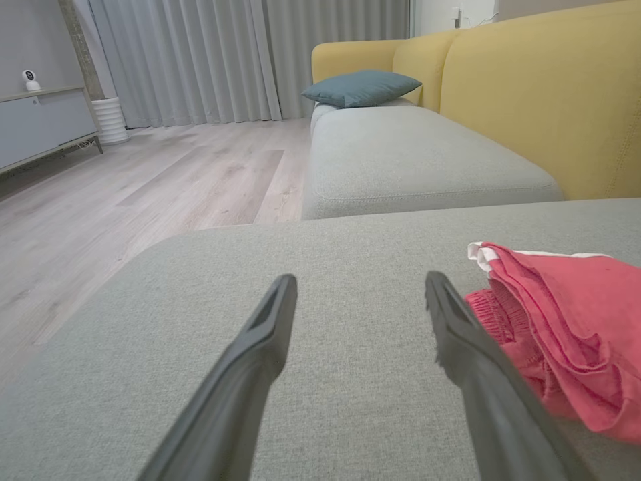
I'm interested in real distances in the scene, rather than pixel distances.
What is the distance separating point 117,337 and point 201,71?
3811 millimetres

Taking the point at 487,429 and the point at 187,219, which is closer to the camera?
the point at 487,429

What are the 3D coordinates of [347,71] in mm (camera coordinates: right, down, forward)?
(224, -1367, 2677)

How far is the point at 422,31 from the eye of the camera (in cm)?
272.8

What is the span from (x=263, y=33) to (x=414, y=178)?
3.336 meters

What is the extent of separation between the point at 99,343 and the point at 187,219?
1.235 meters

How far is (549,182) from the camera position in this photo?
2.157 ft

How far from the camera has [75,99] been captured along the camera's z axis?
2551mm

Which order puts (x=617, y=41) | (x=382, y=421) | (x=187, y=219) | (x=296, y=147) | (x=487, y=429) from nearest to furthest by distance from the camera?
1. (x=487, y=429)
2. (x=382, y=421)
3. (x=617, y=41)
4. (x=187, y=219)
5. (x=296, y=147)

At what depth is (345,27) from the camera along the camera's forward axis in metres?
3.298

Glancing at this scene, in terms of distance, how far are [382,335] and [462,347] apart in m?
0.197

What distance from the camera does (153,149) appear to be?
9.160ft

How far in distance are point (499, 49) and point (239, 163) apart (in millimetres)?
1651

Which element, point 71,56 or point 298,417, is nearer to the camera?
point 298,417

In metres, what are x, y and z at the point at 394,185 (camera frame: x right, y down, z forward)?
(0.154, -0.114, 0.665)

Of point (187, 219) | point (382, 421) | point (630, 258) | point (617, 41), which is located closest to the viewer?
point (382, 421)

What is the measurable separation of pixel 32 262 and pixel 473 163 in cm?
151.8

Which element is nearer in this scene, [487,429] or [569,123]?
[487,429]

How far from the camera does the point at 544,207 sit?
17.67 inches

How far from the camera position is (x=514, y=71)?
2.902ft

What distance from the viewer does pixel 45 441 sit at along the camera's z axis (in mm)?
231

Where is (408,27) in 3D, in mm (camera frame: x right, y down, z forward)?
(879, -2143, 3233)

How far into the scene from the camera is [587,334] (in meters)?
0.162
